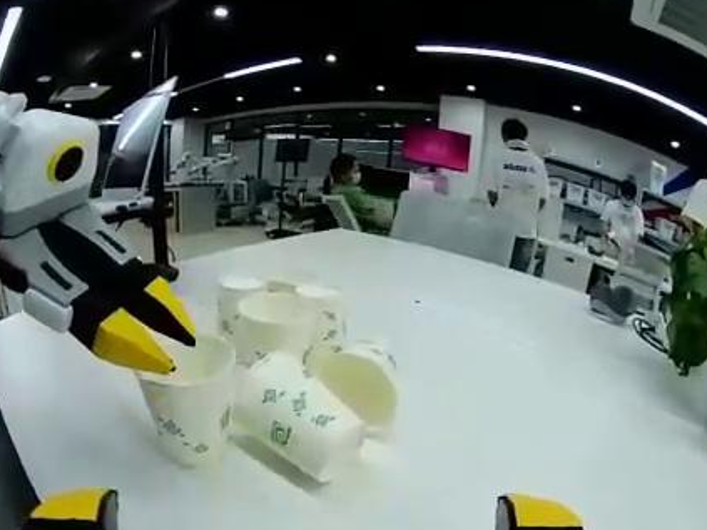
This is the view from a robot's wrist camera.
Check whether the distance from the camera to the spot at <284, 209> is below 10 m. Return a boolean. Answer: true
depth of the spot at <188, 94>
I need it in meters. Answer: Maybe 5.25 m.
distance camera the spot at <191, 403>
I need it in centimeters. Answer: The depth is 19 cm.
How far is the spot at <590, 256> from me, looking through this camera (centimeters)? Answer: Estimated at 239 cm.
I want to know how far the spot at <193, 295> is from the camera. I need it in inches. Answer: The spot at <193, 295> sits about 22 in away.
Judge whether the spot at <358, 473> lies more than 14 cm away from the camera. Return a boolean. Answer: true
